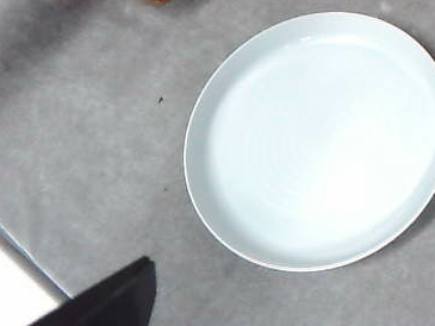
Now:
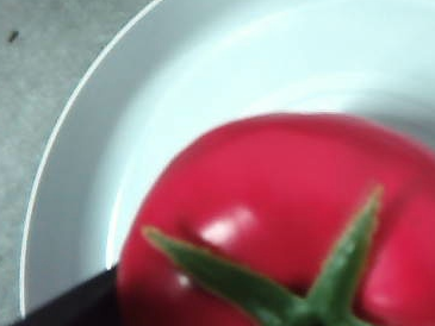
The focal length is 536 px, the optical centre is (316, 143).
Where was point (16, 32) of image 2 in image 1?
[162, 97]
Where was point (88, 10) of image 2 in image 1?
[193, 80]
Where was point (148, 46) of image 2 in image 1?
[223, 80]
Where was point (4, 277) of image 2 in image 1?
[168, 195]
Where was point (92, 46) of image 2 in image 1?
[197, 93]
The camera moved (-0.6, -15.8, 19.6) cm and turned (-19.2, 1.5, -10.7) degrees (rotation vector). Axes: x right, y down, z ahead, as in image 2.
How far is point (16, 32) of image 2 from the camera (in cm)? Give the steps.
Same point in image 1: (162, 97)
Lens distortion: small
Without the rotation = (162, 97) rotated by (19.2, -1.5, 10.7) degrees = (161, -131)
Disparity in y = -131 - 32 = -163 px
Pixels from centre = -131 - 143 = -274 px
Depth = (focal length * move down - pixels from centre * move ahead) / disparity = (536 * (-15.8) - (-274) * 19.6) / (-163) = (-8468.8 - (-5370.4)) / (-163) = -3098.4 / (-163) = 19.0 cm
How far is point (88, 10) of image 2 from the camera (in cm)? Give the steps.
Same point in image 1: (193, 80)
Lens distortion: small
Without the rotation = (193, 80) rotated by (19.2, -1.5, 10.7) degrees = (197, -145)
Disparity in y = -145 - 10 = -155 px
Pixels from centre = -145 - 143 = -288 px
Depth = (focal length * move down - pixels from centre * move ahead) / disparity = (536 * (-15.8) - (-288) * 19.6) / (-155) = (-8468.8 - (-5644.8)) / (-155) = -2824 / (-155) = 18.2 cm
